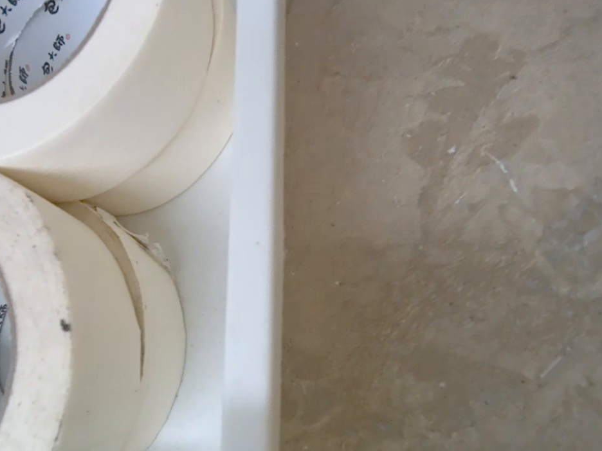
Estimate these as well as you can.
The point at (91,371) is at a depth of 10.7 centimeters.
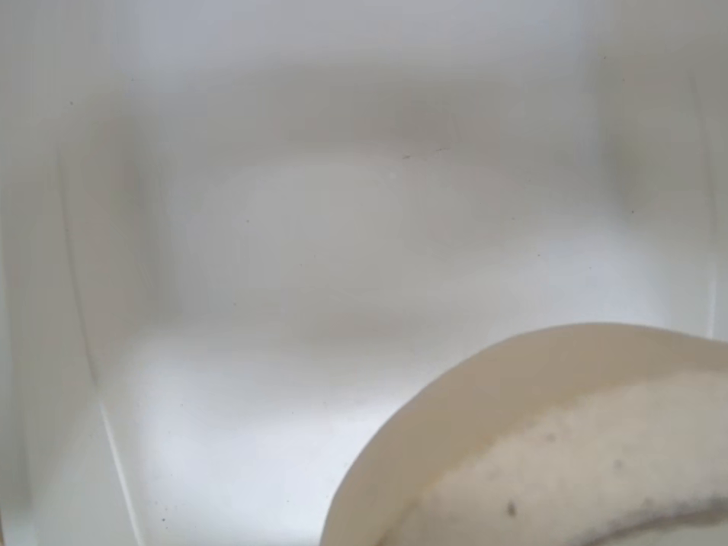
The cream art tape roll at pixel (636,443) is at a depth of 6.0 centimeters.
